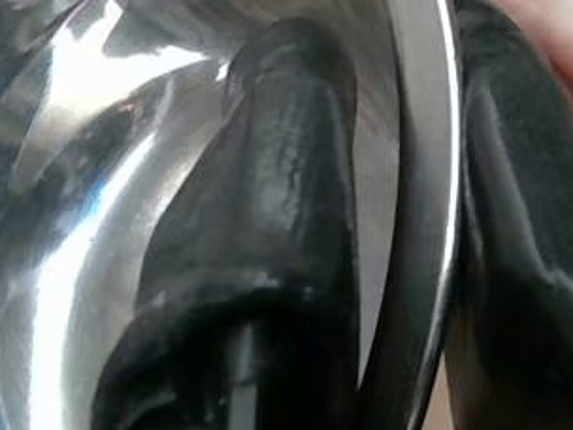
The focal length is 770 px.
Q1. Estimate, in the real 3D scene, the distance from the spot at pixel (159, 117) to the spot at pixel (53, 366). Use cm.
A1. 5.5 centimeters or so.

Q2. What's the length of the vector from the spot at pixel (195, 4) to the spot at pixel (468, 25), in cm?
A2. My estimate is 8.4 centimeters.

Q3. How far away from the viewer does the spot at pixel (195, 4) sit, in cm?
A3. 15.0 centimeters, roughly.

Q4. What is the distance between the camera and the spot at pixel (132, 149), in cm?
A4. Approximately 16.5 centimeters.

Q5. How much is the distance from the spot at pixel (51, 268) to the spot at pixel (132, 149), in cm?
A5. Somewhere around 3.1 centimeters.

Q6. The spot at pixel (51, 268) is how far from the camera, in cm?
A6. Depth: 16.9 centimeters.

